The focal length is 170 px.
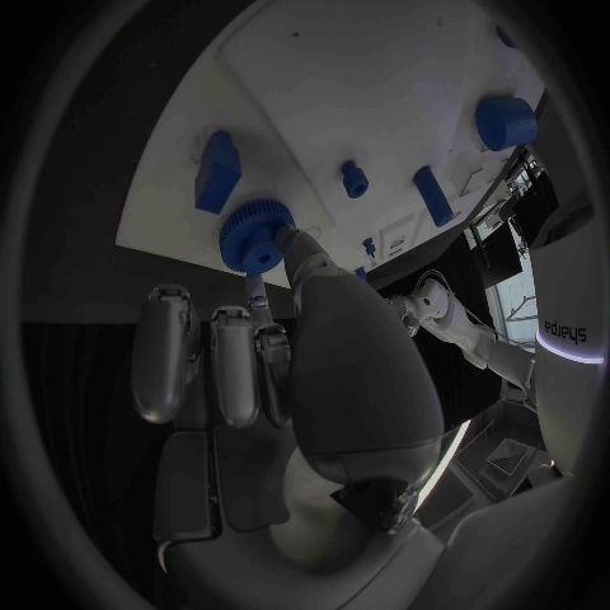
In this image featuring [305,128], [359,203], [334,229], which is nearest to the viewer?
[305,128]

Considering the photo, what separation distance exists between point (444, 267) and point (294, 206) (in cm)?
151.4

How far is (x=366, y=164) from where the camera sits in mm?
87

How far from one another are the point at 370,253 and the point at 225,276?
0.189 metres

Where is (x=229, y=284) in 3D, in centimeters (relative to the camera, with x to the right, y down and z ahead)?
(-9.1, -1.9, 20.4)

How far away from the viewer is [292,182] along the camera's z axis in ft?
0.336

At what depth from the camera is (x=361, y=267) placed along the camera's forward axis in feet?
1.042

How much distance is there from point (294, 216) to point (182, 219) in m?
0.085

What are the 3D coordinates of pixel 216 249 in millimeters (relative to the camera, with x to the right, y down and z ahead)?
(-73, -37, 134)

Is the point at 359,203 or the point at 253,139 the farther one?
the point at 359,203

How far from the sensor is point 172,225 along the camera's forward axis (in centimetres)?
9.1

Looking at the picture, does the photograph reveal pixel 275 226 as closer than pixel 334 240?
Yes

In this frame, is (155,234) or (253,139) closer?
(253,139)

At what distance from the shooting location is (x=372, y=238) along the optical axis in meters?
0.220

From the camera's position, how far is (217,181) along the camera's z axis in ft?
0.182

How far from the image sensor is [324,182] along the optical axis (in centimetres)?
9.3

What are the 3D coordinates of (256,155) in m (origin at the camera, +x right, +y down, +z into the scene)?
(-0.024, -0.064, 0.077)

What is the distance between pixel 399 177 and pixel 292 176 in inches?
3.15

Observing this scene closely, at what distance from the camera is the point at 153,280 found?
5.21 inches

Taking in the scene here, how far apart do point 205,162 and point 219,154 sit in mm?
13

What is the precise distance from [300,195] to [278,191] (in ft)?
0.056

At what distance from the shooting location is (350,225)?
0.487 feet

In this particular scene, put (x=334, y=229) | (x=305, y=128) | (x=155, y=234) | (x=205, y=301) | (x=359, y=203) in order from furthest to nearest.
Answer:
1. (x=205, y=301)
2. (x=334, y=229)
3. (x=359, y=203)
4. (x=155, y=234)
5. (x=305, y=128)
